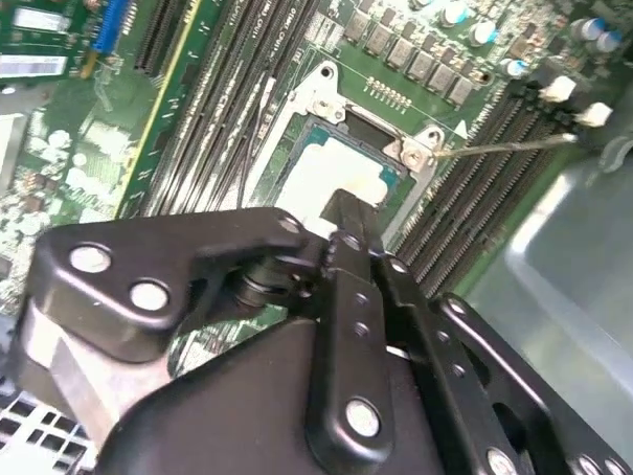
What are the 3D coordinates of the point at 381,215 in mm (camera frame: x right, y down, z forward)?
(32, -11, 204)

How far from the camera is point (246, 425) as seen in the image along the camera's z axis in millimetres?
59

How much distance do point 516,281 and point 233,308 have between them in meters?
0.146

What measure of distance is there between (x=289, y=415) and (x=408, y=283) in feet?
0.230

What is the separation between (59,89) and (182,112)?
0.056 m

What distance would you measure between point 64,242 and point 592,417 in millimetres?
157

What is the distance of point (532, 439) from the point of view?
0.308ft

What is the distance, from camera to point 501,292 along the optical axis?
0.201m

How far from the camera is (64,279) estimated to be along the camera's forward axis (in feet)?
0.201

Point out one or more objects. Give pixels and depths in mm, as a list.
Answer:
- cpu (317, 175): 191 mm

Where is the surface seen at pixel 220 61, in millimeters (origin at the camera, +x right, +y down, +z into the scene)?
(-41, -75, 176)

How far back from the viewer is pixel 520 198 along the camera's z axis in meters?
0.202

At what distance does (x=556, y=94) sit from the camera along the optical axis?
0.168 m

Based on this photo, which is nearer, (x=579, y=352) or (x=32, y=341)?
(x=32, y=341)

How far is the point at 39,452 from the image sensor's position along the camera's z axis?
0.773 ft

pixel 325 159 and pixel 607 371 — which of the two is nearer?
pixel 607 371

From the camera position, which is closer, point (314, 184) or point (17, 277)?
point (314, 184)

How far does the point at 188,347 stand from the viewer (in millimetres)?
234
